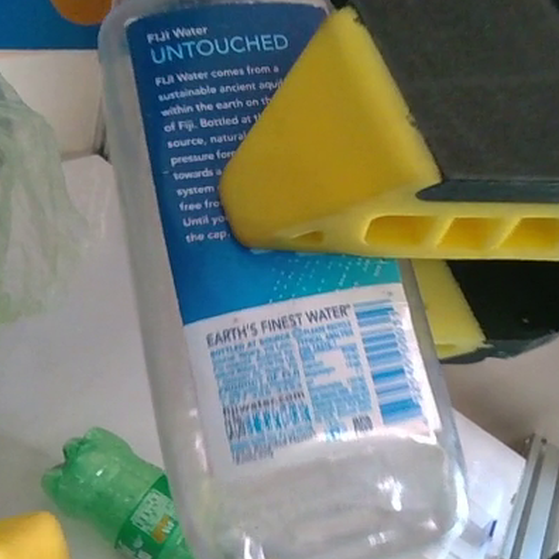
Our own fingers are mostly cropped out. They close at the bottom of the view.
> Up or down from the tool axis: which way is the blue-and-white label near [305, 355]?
up
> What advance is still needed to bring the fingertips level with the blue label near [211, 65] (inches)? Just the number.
1.8
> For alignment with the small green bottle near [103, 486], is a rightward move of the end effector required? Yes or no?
no
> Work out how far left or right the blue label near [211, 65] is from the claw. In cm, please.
left: 2.5
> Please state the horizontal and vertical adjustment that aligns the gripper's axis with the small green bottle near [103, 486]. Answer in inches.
left: 6.2, down: 7.2
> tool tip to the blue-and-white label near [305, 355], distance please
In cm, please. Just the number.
3.2
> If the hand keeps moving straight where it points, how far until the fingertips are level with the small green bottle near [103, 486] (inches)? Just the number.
8.8
